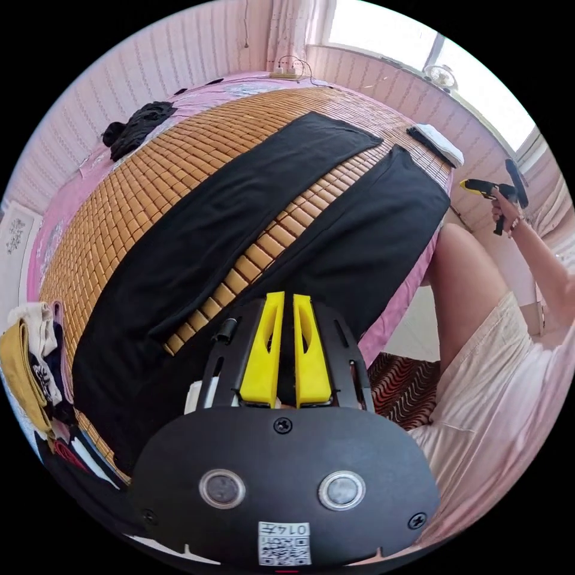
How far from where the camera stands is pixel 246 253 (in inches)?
9.10

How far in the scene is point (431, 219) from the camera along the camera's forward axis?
284mm

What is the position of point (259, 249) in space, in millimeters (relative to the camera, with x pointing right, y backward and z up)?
(-43, -234, 63)

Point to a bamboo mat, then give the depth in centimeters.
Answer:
(179, 174), 26.9 centimeters

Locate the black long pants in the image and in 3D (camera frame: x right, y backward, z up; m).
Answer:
[251,221], at (-0.059, -0.239, 0.108)

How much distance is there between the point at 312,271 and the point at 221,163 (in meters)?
0.313

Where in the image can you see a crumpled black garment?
(138, 129)

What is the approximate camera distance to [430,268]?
1.098 feet

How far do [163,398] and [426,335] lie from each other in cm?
114.9

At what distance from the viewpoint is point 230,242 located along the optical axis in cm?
22.8

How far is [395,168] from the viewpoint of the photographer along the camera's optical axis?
0.312 m

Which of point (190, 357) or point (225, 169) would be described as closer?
point (190, 357)

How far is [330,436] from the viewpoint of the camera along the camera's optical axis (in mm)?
43

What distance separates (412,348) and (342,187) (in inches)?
35.39

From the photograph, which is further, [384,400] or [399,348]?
[399,348]

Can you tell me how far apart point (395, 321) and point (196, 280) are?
1.040 feet

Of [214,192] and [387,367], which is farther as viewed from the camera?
[387,367]

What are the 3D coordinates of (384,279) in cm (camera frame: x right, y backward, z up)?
(14.5, -23.5, 2.1)

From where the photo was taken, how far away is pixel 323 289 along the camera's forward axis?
219 mm

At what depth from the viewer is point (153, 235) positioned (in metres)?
0.225
